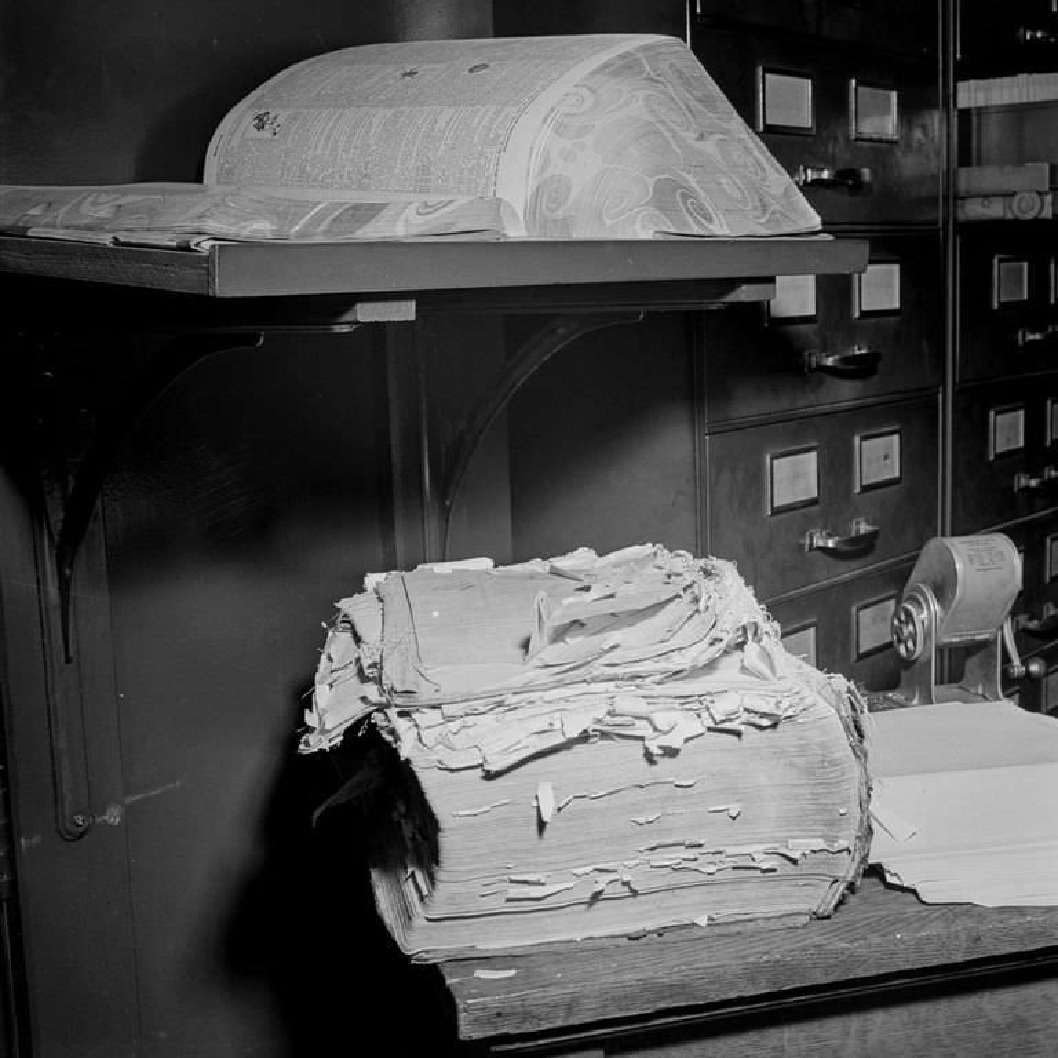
how long is the worn thick book at (590, 751)
Roughly is fine. Tell me briefly.
Approximately 1 ft.
How far from the camera would you say the worn thick book at (590, 751) is? Roughly is fine. Tell me briefly.
That's 4 ft.
How far is the hand-crank pencil sharpener from where the picture was taken? Roughly is fine. Tell me briefly.
Depth: 5 ft.
